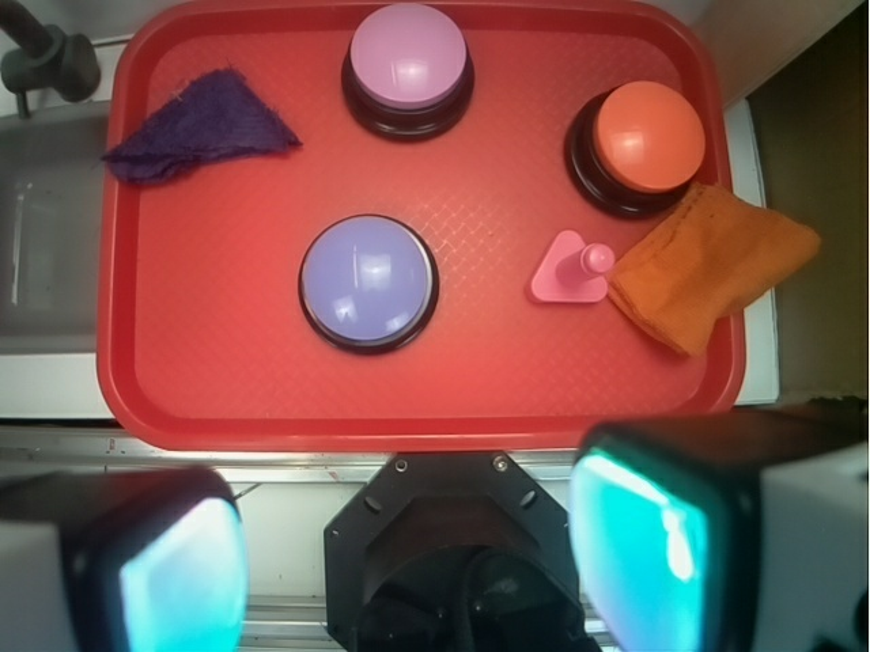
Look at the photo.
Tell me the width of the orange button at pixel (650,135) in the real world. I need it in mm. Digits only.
70
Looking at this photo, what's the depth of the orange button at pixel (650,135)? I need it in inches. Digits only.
10.3
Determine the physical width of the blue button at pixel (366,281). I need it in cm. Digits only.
7.8
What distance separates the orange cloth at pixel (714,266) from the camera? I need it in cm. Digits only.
27.0
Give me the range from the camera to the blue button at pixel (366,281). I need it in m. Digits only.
0.254
